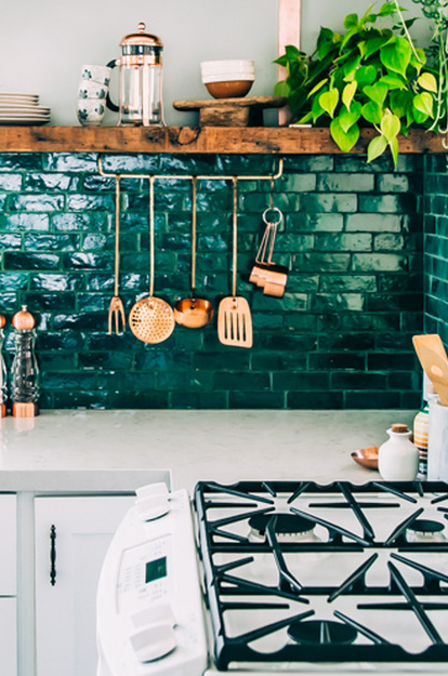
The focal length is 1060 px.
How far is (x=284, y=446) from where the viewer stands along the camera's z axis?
8.22ft

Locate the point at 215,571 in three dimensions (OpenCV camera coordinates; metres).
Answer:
(-0.01, 0.33, 1.57)

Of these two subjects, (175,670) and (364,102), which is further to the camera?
(364,102)

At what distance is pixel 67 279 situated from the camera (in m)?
2.84

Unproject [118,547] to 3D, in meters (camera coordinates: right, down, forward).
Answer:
(-0.17, 0.34, 1.76)

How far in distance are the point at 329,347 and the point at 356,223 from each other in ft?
1.13

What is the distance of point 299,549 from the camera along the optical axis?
167 cm

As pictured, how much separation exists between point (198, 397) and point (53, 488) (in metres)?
0.71

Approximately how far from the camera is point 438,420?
6.88 ft

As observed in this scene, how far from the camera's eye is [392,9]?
2.51 m

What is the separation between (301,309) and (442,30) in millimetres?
818

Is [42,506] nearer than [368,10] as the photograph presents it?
Yes

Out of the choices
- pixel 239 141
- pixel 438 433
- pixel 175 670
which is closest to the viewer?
pixel 175 670

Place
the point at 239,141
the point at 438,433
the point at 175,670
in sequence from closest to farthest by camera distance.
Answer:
the point at 175,670, the point at 438,433, the point at 239,141

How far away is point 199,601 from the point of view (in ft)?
4.91

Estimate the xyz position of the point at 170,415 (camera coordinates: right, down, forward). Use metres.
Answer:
(-0.14, 0.20, 2.81)

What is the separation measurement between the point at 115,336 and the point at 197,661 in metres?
1.60

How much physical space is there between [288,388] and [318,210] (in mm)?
490

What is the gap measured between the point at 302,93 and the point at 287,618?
149 cm

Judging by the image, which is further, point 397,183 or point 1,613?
point 397,183

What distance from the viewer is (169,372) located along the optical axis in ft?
9.47

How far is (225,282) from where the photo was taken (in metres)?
2.87

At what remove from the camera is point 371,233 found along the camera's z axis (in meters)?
2.88
